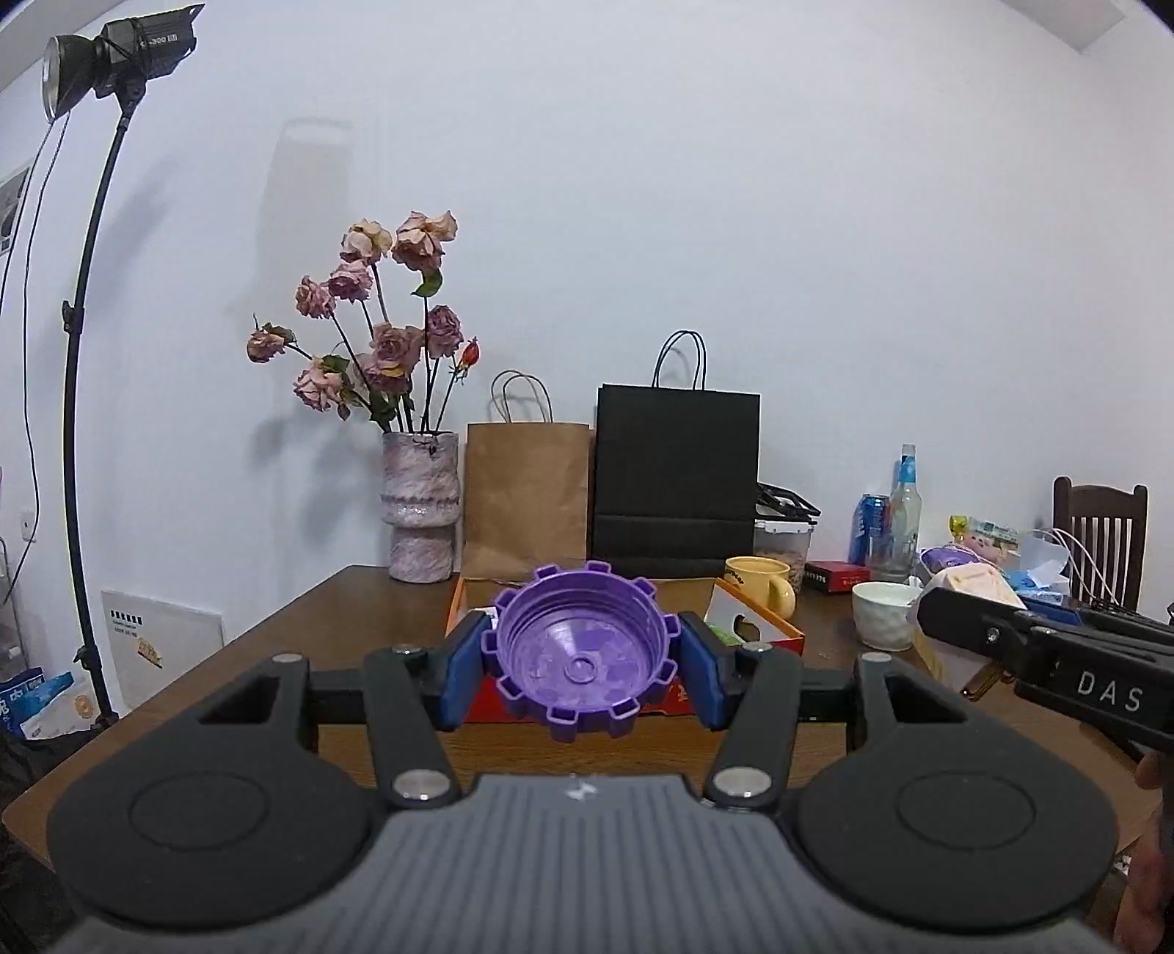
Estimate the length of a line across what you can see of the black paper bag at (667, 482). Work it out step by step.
Actual size ≈ 26.1 cm
Opposite edges: (592, 478), (759, 489)
Size in pixels = √((759 - 592)² + (489 - 478)²) = 167 px
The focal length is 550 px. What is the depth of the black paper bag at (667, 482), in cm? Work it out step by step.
Distance = focal length · actual size / size in pixels = 550 · 26.1 / 167 = 86.0 cm
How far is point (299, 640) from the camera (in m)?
0.566
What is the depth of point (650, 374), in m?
0.921
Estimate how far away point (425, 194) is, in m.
0.882
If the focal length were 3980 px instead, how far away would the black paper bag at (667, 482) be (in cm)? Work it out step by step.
Distance = focal length · actual size / size in pixels = 3980 · 26.1 / 167 = 622.0 cm
